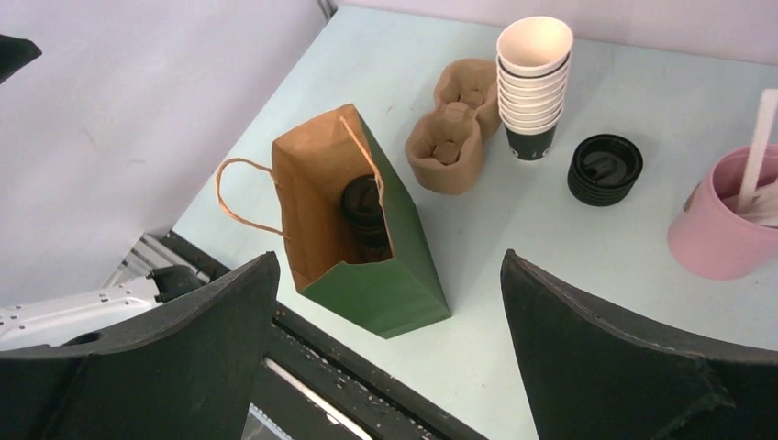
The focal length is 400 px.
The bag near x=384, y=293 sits 30.1 centimeters from the gripper's fingertips.
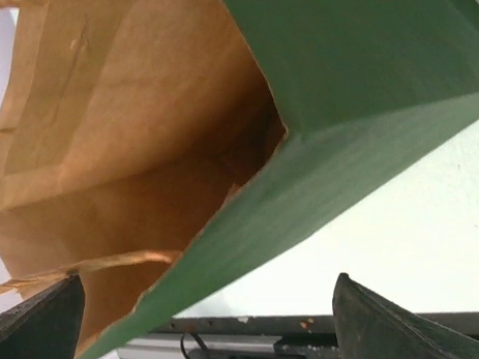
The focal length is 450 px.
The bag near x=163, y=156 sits 21.2 centimeters from the gripper's fingertips.
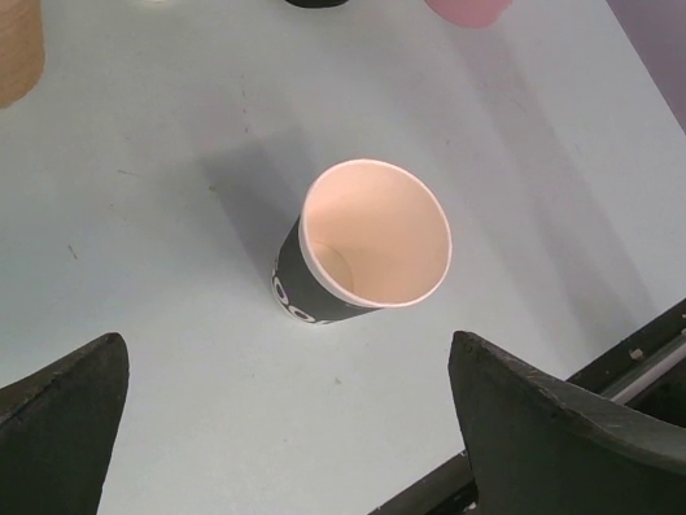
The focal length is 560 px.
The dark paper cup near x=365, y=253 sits 24.5 centimeters from the gripper's fingertips.
